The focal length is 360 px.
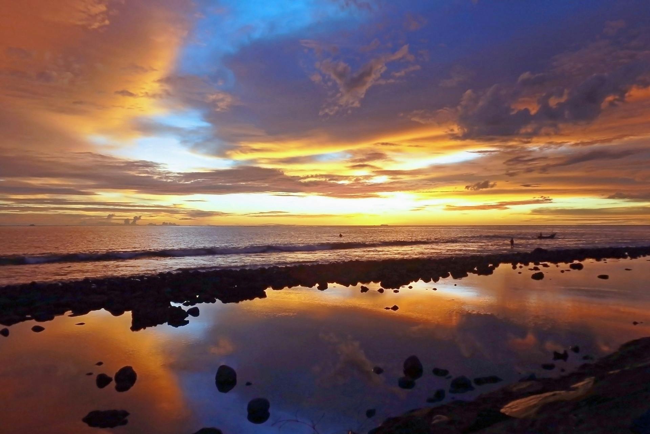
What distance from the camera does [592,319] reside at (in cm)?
1444

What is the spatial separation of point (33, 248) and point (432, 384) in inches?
2692

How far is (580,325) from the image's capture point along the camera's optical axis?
1361 centimetres

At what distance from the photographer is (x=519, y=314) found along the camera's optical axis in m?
15.5

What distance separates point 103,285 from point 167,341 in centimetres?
1454

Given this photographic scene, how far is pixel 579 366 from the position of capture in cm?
956

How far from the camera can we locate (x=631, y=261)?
36.7 metres

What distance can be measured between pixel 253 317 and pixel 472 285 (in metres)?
15.1

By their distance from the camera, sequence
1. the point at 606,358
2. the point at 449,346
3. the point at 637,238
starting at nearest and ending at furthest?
1. the point at 606,358
2. the point at 449,346
3. the point at 637,238

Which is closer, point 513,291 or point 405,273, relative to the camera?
point 513,291

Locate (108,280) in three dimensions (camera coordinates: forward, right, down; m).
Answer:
(25.69, -15.49, 4.57)

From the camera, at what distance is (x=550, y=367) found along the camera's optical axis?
31.5 feet

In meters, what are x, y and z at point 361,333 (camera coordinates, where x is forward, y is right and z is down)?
(13.45, 1.36, 4.37)

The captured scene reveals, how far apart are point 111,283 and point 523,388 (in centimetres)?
2549

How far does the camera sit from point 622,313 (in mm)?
15398

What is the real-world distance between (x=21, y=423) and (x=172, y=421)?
3127 millimetres

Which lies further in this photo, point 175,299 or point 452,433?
point 175,299

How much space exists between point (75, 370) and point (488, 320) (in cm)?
1452

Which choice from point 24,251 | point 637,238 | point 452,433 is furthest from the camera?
point 637,238

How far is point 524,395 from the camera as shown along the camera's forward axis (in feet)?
25.1

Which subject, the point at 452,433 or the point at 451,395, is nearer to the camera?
the point at 452,433

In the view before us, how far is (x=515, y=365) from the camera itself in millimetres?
10023

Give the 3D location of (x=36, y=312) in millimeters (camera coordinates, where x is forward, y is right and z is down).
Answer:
(17219, -13840, 4586)
